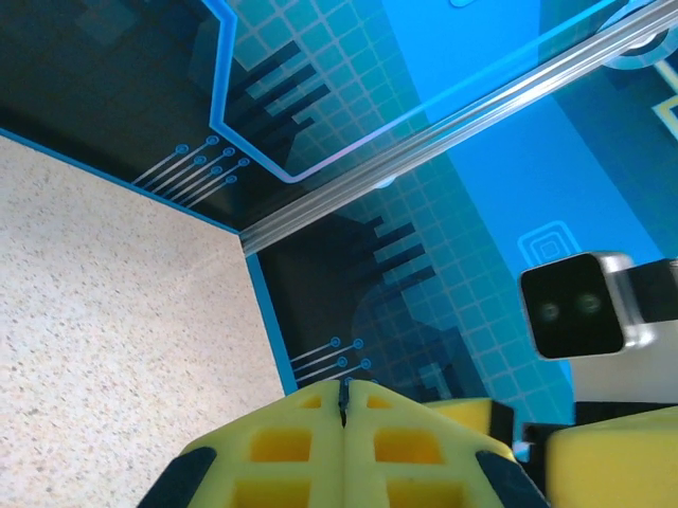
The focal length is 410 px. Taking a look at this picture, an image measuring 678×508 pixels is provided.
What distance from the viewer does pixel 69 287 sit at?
16.20 inches

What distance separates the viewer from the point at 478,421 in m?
0.173

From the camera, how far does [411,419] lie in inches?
2.82

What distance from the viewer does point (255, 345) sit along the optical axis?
0.670 metres

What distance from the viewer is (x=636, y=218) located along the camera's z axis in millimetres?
592

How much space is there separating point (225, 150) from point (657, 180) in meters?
0.629

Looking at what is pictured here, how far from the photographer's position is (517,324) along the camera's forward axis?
62.8 cm

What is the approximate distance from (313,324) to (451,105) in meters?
0.454

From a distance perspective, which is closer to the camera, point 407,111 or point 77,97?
point 77,97

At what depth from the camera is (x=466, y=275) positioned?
0.673 m

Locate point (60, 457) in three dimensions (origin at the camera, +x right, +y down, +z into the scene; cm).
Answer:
(-22.8, 16.8, 33.4)

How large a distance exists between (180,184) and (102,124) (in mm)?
160

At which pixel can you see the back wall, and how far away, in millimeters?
(318, 159), 701 millimeters

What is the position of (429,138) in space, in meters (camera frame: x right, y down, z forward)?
(0.158, -0.202, 0.720)

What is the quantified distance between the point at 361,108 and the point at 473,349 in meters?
0.411

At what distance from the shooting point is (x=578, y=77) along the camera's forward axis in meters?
0.663

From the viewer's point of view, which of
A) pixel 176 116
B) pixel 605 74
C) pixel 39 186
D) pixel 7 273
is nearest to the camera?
pixel 7 273

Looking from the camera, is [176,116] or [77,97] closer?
[77,97]
